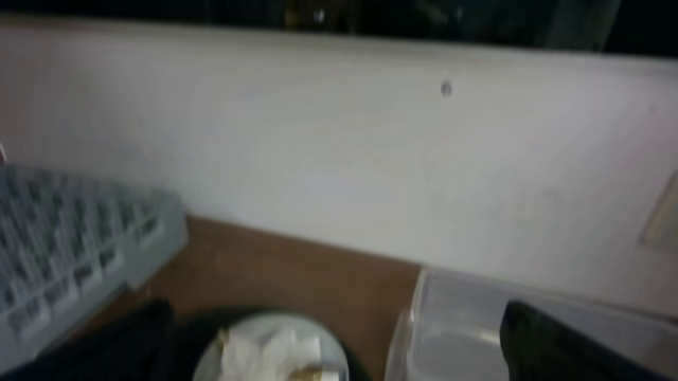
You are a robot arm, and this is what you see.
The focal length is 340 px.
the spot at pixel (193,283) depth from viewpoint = 23.0 inches
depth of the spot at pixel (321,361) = 17.9 inches
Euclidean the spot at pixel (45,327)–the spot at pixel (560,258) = 30.5 inches
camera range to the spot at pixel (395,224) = 25.8 inches
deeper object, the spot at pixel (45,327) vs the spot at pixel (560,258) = the spot at pixel (560,258)
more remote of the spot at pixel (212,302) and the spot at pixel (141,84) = the spot at pixel (141,84)
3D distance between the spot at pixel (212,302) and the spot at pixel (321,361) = 8.2 inches
